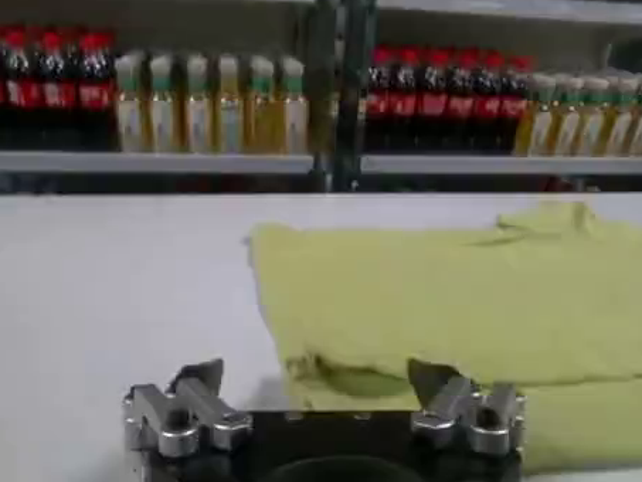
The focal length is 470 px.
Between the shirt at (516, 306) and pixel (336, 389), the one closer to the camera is pixel (336, 389).
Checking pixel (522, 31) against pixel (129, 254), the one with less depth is pixel (129, 254).
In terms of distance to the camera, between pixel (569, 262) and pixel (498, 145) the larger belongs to pixel (498, 145).
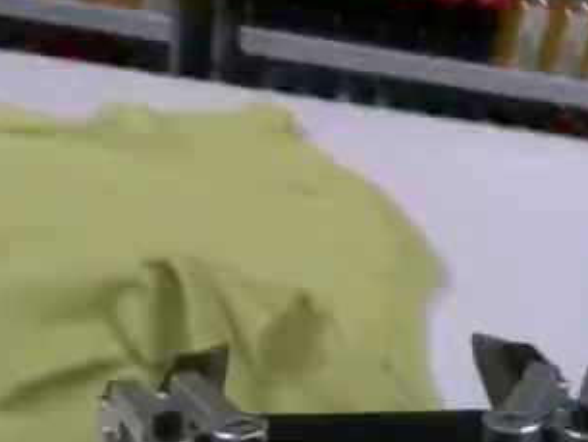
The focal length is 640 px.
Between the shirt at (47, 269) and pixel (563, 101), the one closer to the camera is the shirt at (47, 269).
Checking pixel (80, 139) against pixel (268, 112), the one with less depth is pixel (80, 139).
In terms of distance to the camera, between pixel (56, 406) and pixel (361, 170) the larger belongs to pixel (361, 170).
